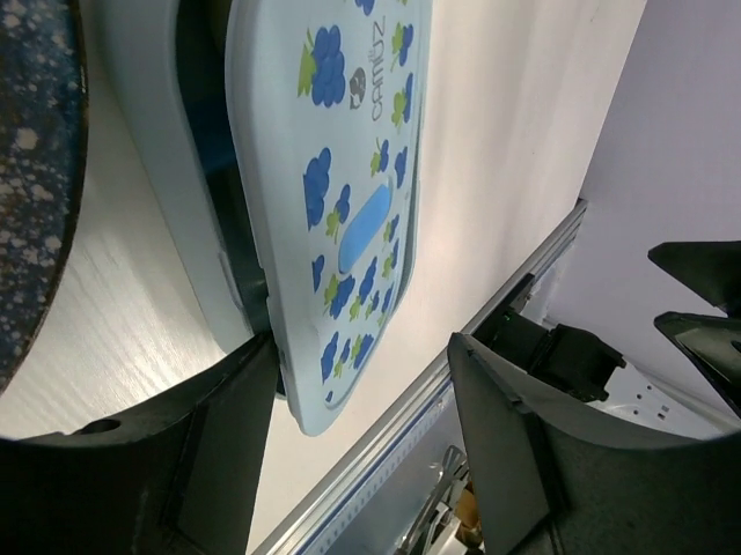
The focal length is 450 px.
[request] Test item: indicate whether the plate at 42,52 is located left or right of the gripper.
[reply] left
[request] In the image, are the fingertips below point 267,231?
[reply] yes
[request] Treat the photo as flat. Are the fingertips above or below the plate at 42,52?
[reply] below
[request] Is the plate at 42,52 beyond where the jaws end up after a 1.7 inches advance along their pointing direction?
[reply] no
